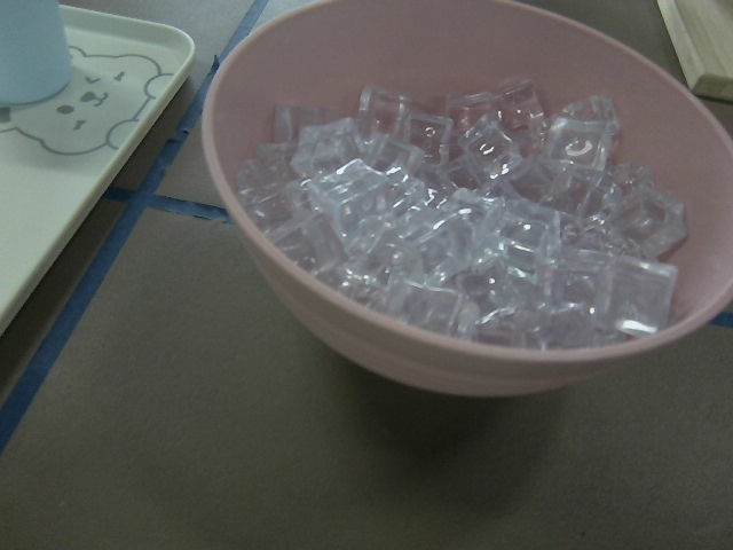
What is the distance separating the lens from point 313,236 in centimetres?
19.2

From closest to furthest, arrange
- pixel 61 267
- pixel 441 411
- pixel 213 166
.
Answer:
1. pixel 213 166
2. pixel 441 411
3. pixel 61 267

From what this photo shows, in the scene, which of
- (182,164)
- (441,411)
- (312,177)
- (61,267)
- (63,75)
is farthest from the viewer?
(63,75)

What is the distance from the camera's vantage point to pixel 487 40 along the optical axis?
0.878 feet

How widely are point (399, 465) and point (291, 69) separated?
0.581 feet

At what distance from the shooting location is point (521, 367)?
14.7cm

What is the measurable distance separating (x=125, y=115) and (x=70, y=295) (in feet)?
0.426

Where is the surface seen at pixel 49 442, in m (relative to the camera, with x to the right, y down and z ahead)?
(-0.124, 0.064, 0.207)

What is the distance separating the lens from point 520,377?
0.156 m

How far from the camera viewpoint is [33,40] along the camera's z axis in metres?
0.303

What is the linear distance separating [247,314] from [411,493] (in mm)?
108

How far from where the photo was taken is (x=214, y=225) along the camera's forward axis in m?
0.281

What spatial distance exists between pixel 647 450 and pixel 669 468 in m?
0.010

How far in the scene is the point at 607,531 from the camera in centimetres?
20.9

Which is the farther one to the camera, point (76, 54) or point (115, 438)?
point (76, 54)

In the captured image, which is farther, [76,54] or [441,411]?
[76,54]

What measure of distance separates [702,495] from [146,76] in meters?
0.380

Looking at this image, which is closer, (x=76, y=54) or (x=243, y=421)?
(x=243, y=421)

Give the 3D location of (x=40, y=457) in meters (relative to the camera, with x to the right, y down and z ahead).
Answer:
(-0.125, 0.069, 0.203)

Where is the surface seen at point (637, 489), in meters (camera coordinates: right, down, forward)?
(0.112, 0.088, 0.220)

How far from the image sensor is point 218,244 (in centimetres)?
27.3

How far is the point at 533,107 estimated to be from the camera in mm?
270

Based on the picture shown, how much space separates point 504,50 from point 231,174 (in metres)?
0.158
